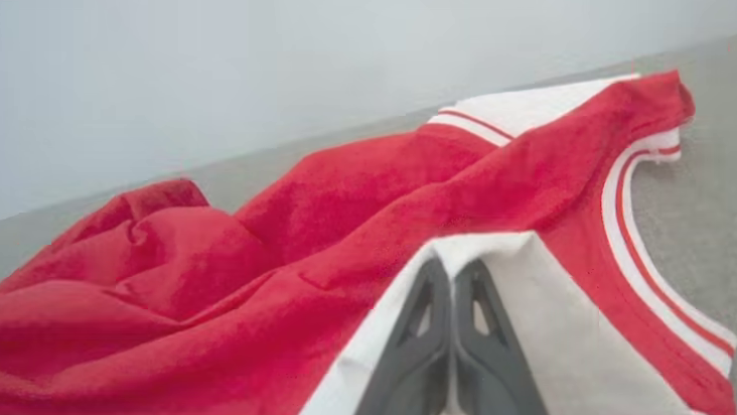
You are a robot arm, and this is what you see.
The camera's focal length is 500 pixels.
Range to the spot at pixel (x=60, y=53)? [inches] Round it. Just the number.
Answer: 27
I wonder if the spot at pixel (x=551, y=20) is further away from the camera than the garment at pixel (x=280, y=282).
Answer: Yes.
Tell me the distance from the camera to the spot at pixel (x=514, y=15). [inches] Round it. Just the number.
Answer: 22
